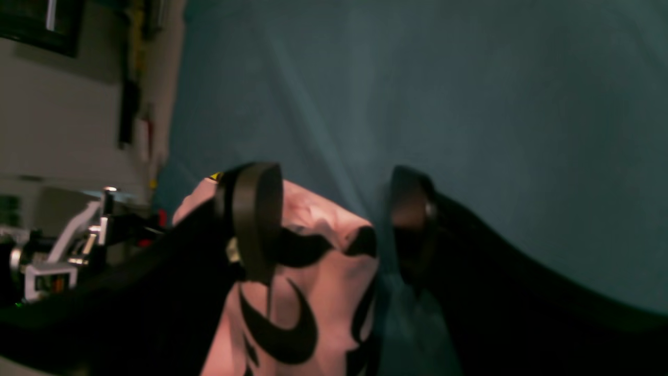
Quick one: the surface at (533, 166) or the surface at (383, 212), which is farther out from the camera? The surface at (383, 212).
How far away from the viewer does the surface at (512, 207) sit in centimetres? 10.4 cm.
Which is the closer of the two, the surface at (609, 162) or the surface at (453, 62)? The surface at (609, 162).
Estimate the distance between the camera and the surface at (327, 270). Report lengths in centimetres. 11.0 cm.
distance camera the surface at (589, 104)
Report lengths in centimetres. 9.0 cm.
